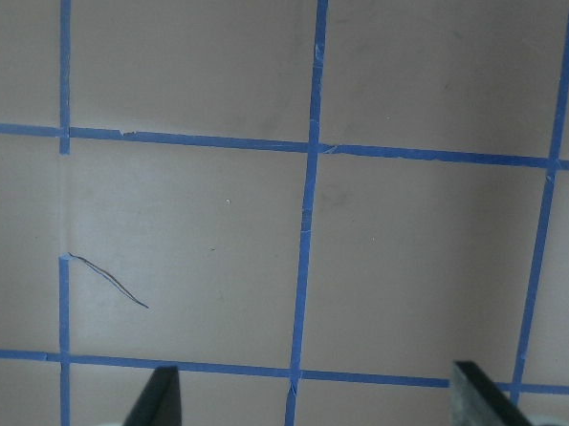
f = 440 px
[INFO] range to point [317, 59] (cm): 42
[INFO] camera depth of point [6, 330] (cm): 47
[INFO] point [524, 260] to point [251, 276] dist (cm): 28
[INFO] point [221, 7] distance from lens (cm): 42
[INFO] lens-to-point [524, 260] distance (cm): 45
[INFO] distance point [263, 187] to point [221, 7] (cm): 18
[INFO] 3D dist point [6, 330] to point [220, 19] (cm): 39
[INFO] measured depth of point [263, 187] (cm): 44
